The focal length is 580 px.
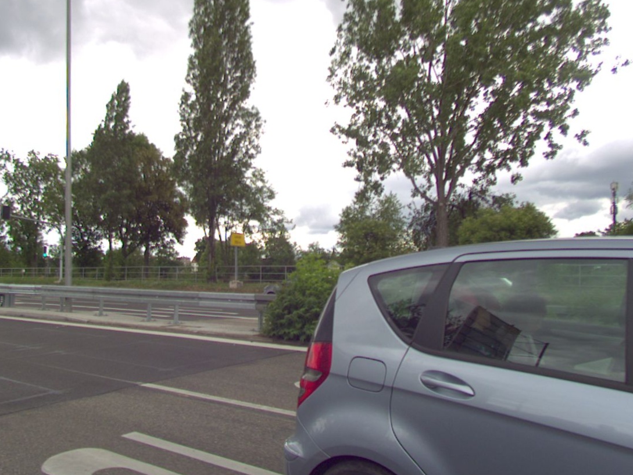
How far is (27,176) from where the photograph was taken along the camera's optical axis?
2469 inches

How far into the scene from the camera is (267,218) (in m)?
44.2

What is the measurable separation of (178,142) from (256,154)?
5128mm

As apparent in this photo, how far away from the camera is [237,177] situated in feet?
119

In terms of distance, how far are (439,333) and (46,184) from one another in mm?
64772

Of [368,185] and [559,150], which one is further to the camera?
[368,185]

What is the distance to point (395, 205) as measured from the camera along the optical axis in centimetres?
4241

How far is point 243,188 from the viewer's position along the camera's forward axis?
39670 mm

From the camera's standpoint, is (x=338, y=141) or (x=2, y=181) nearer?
(x=338, y=141)

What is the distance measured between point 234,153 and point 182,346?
27.4 meters

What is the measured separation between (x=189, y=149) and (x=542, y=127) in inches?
793

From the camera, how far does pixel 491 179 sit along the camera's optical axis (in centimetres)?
3693

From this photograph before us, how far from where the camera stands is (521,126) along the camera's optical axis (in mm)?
33614

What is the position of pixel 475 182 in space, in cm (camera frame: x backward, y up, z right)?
(-3798, 330, 982)

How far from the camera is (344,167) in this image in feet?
101

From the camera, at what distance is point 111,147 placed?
43.8 meters

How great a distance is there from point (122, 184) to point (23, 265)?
2689cm

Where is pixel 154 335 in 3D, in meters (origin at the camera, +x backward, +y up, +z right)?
(-11.83, -2.00, -3.40)

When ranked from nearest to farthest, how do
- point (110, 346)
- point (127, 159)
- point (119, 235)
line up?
point (110, 346) → point (127, 159) → point (119, 235)

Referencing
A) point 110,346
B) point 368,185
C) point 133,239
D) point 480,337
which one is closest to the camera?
point 480,337

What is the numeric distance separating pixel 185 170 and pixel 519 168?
1992cm

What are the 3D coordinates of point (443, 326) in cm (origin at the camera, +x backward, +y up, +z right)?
(-400, -58, 84)

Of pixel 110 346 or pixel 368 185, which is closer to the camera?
pixel 110 346
